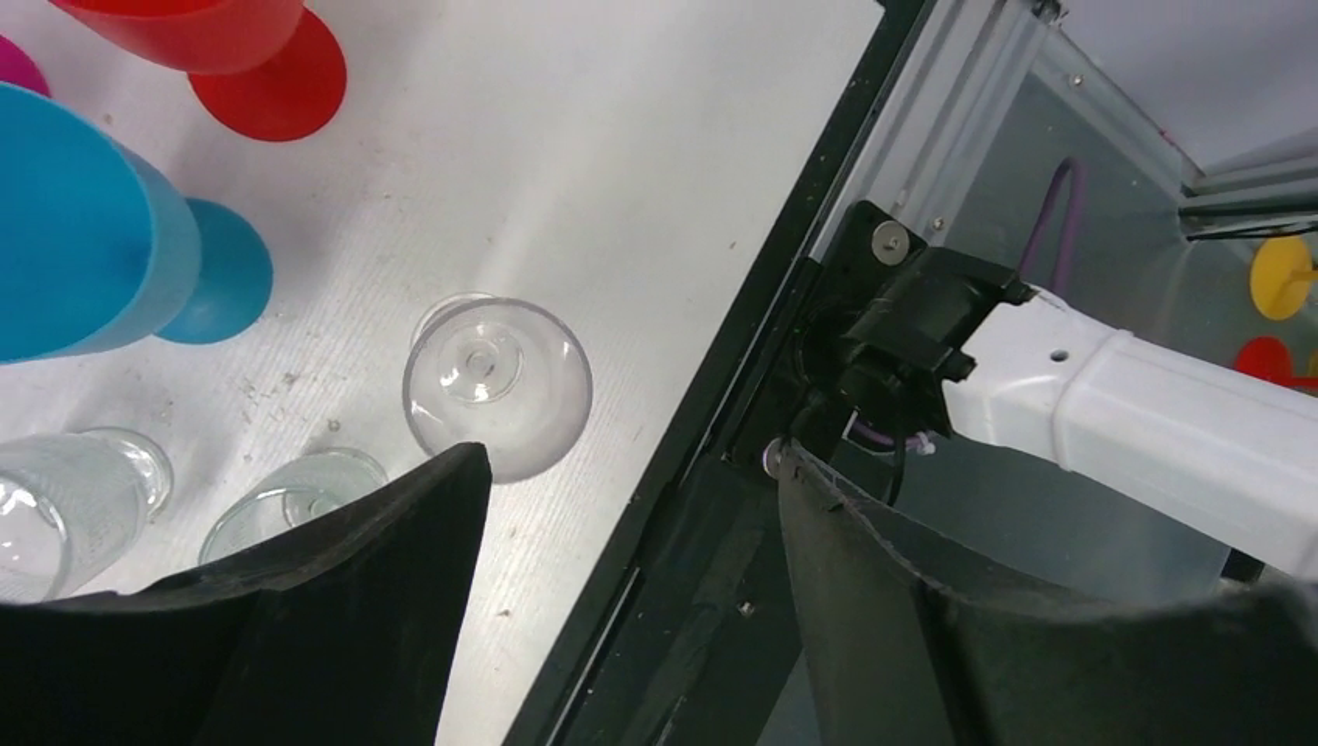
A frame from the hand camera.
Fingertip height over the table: 26.3 centimetres
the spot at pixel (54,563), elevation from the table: 11.3 centimetres
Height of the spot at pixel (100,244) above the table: 11.0 centimetres
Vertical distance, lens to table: 40.5 centimetres
